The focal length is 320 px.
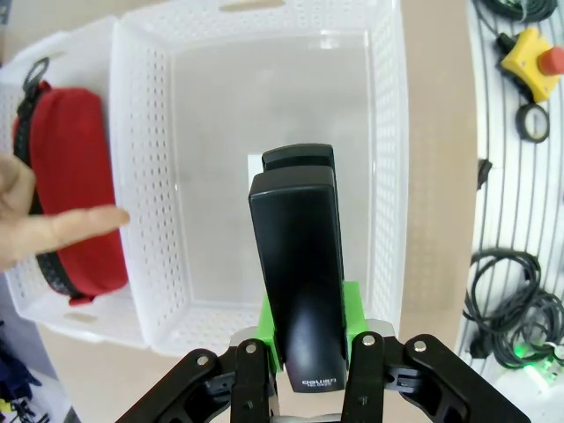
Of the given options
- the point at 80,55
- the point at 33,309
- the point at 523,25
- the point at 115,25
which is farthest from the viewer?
the point at 523,25

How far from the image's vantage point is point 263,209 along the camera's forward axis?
0.317 ft

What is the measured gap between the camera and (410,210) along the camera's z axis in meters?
0.278

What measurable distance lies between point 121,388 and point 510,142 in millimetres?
669

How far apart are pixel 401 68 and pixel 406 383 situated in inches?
7.27

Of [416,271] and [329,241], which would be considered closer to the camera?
[329,241]

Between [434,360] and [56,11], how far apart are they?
490mm

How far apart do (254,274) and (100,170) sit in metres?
0.185

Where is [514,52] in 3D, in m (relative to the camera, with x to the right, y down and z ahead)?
(0.303, -0.215, 0.300)

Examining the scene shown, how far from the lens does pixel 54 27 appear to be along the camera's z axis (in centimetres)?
27.5

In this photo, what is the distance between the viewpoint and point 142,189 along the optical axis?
0.249m

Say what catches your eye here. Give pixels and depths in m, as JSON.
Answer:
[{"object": "yellow stop button", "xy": [529, 61], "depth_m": 0.289}, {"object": "pouch", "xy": [75, 167], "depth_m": 0.257}, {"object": "stapler", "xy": [295, 282], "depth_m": 0.106}]

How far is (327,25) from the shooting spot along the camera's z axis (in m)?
0.239

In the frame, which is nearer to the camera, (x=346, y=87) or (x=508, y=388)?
(x=346, y=87)

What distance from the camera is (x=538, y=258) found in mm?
398

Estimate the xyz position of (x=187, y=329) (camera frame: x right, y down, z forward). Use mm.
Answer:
(-91, 107, 281)

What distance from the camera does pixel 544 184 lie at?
1.231 feet

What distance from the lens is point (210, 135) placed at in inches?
11.15
